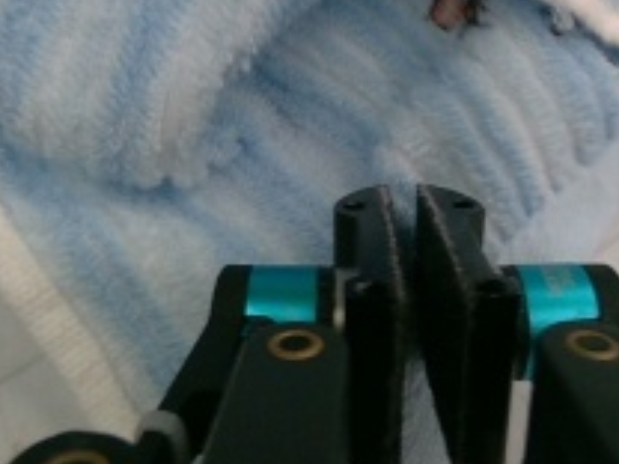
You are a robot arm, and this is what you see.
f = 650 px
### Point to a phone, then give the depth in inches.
I don't see a phone.

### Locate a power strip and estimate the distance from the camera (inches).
I don't see any power strip in this image.

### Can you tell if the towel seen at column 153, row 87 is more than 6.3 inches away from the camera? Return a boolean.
False

